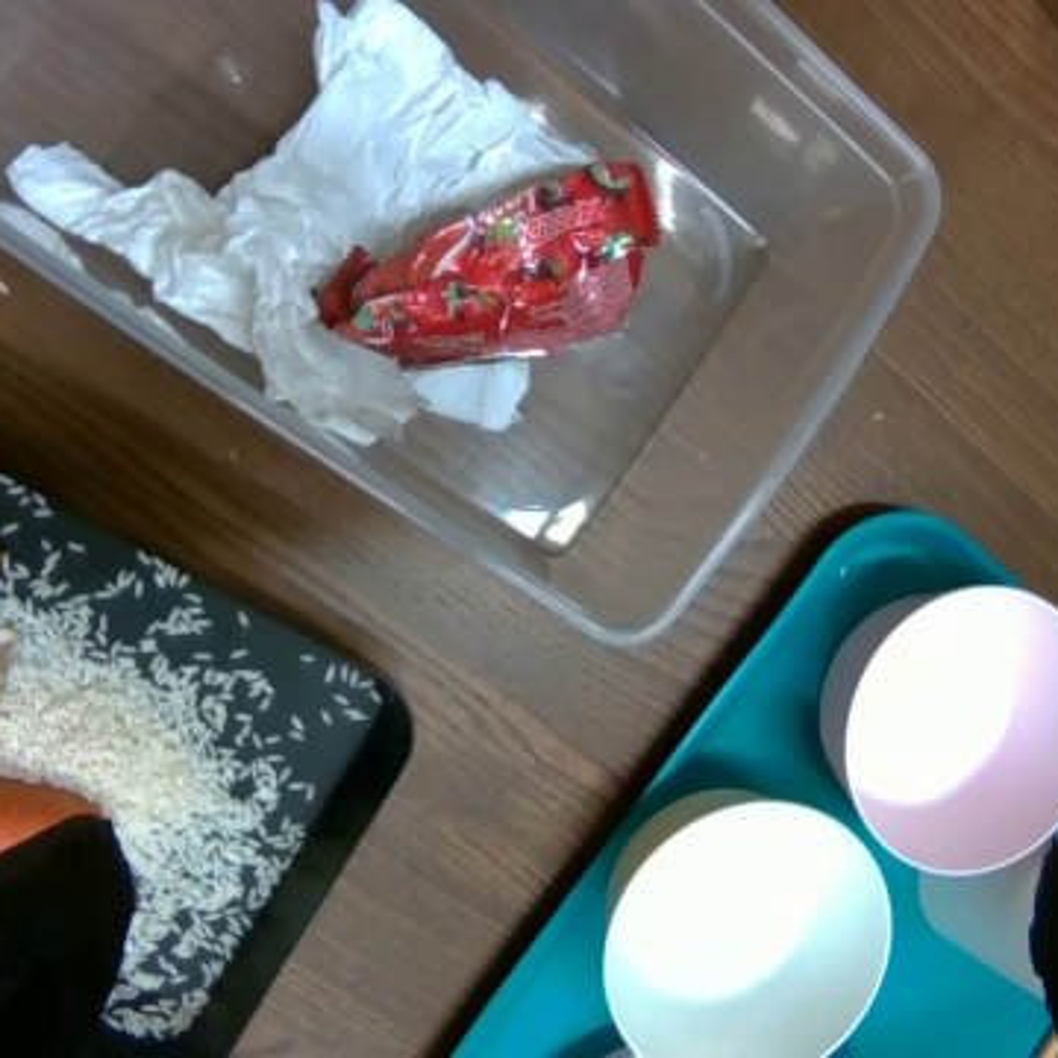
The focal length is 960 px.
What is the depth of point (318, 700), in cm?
36.6
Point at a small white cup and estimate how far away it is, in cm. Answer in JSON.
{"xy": [747, 894], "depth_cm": 40.7}
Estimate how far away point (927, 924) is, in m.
0.45
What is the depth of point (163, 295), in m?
0.30
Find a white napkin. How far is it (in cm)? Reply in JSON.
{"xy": [415, 142], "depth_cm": 32.9}
